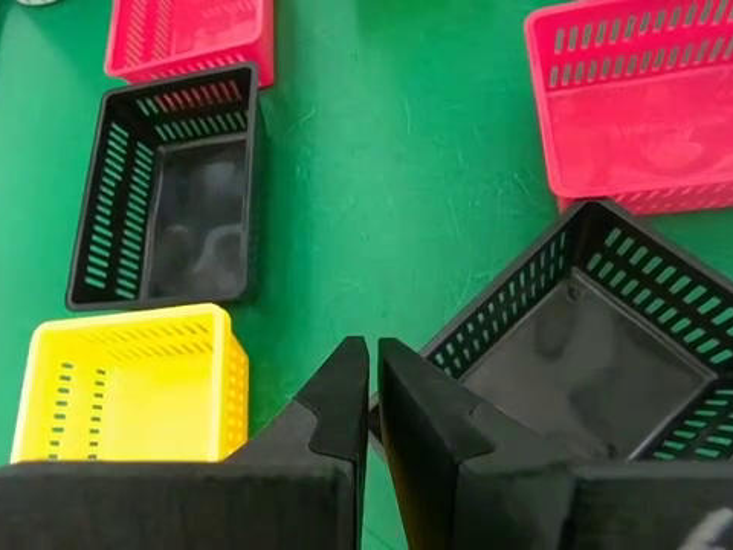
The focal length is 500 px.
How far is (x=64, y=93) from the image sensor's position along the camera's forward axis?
0.406 m

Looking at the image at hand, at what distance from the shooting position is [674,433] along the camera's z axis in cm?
24.2

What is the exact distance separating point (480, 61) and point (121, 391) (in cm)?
32.0

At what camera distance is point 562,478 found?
38 mm

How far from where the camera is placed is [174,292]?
1.034 ft

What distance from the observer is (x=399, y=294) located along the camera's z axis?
0.296 m

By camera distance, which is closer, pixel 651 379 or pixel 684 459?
pixel 684 459

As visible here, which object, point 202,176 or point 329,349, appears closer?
point 329,349

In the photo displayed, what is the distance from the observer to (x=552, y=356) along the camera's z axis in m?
0.268

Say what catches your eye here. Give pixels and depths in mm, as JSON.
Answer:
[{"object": "skewed black basket", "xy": [605, 344], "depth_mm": 265}]

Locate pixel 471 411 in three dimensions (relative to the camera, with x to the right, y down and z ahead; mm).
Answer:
(15, 19, 71)

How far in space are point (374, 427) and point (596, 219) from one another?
0.467ft

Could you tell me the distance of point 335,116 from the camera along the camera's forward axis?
1.145ft

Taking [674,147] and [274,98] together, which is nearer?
[674,147]

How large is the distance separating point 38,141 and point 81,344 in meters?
0.226

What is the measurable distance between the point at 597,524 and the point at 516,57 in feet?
1.159

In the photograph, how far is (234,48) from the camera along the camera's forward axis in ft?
1.031

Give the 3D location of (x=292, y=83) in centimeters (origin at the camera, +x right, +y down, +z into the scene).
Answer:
(-5.6, -14.3, 36.6)
